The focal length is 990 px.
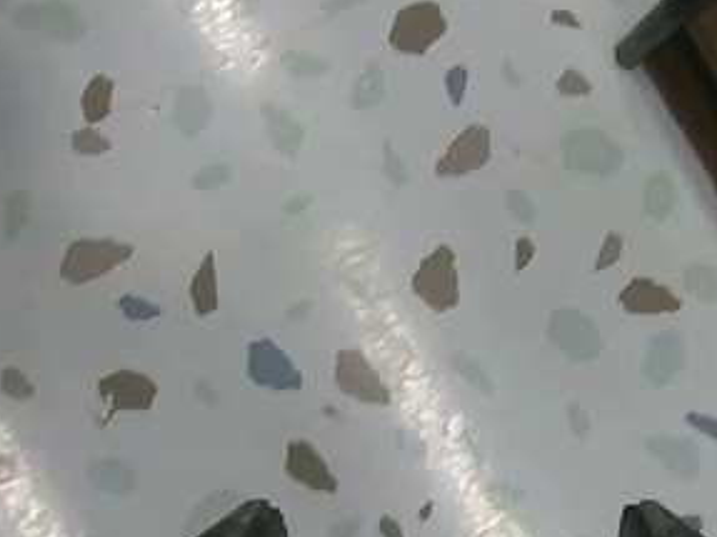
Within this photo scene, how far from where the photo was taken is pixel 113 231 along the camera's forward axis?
297 mm

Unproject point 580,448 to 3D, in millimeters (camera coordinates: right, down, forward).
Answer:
(70, 57, 303)

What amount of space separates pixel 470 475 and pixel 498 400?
0.03 m

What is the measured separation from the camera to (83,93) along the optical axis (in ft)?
0.99

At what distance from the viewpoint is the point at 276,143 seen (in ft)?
1.00

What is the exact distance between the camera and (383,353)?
0.30 metres

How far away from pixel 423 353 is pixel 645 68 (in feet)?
0.38

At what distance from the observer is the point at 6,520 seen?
284mm

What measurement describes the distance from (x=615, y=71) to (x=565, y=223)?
0.171ft

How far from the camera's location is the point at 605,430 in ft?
1.00

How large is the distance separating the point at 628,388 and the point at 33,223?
186 millimetres

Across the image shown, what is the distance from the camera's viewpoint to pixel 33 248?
29.5 cm

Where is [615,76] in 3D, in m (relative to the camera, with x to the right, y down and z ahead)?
(0.083, -0.061, 0.319)

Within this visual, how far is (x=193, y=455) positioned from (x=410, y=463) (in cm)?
6.5

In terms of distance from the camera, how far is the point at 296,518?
0.957 feet

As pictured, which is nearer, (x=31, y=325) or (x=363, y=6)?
(x=31, y=325)

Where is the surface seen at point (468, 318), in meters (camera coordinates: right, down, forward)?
(0.034, 0.016, 0.304)

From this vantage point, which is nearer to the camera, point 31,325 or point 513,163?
point 31,325

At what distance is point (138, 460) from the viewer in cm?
29.0

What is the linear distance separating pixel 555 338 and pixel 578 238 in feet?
0.11
